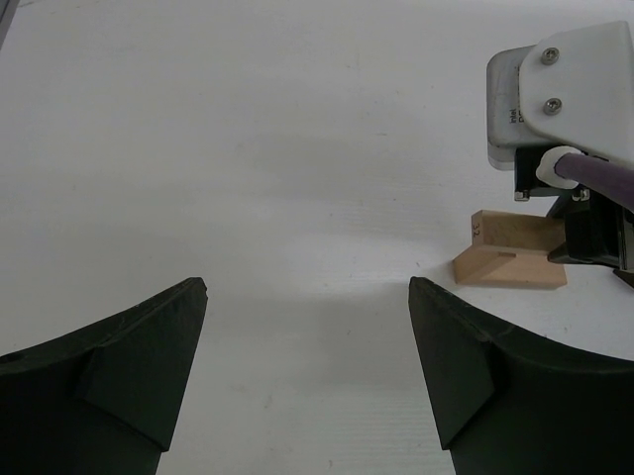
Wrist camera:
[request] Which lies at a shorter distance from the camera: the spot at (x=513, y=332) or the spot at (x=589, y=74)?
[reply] spot at (x=513, y=332)
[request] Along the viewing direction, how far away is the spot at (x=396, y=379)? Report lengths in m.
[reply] 0.319
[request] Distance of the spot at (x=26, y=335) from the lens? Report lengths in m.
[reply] 0.297
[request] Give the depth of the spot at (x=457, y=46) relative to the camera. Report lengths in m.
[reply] 0.483
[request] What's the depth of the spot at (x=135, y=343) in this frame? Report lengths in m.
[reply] 0.094
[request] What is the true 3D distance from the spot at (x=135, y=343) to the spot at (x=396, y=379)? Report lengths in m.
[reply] 0.265
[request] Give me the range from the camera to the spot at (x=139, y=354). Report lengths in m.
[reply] 0.097
